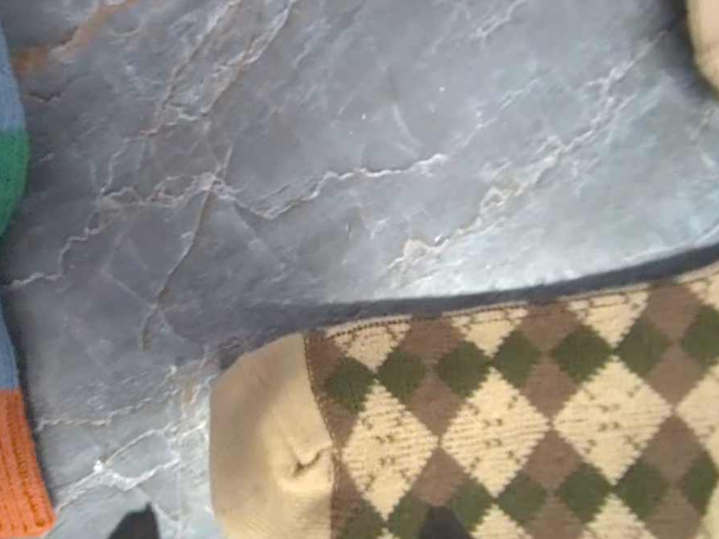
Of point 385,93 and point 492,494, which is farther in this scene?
point 492,494

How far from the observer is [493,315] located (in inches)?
5.85

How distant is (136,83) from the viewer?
12.5cm

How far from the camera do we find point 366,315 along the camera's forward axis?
0.147 metres

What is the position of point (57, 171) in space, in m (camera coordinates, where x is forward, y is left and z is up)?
(0.127, 0.076, 0.023)

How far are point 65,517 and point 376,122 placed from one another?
0.132 m

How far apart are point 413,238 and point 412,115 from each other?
2.9cm

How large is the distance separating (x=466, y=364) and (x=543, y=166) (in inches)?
1.99

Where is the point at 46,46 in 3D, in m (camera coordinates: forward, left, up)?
(0.120, 0.076, 0.051)

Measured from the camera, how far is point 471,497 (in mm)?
159

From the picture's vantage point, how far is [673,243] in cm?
15.5

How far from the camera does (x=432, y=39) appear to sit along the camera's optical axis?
0.134m

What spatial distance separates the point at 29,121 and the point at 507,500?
0.511ft

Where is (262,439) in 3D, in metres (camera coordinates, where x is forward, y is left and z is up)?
(0.142, 0.026, -0.041)

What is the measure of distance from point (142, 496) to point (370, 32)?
13.1cm

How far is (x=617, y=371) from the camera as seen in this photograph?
0.158 meters

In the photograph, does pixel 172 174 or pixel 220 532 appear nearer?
pixel 172 174

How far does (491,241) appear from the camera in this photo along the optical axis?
0.484 feet

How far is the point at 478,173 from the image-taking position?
143 millimetres

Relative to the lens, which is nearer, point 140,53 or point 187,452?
point 140,53

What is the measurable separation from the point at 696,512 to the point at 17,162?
0.635 feet
